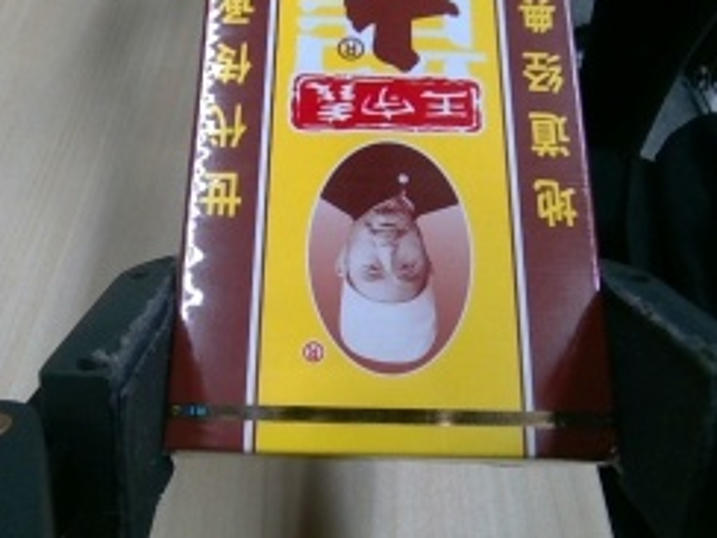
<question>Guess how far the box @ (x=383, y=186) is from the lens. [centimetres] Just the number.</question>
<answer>8.5</answer>
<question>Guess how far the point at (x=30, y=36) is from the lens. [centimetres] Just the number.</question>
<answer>22.0</answer>
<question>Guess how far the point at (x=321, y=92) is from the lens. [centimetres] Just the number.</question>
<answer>9.0</answer>
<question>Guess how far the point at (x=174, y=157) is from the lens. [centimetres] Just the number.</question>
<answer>20.1</answer>
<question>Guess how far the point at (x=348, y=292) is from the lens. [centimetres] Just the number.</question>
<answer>8.0</answer>
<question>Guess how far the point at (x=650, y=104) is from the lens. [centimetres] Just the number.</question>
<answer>43.9</answer>
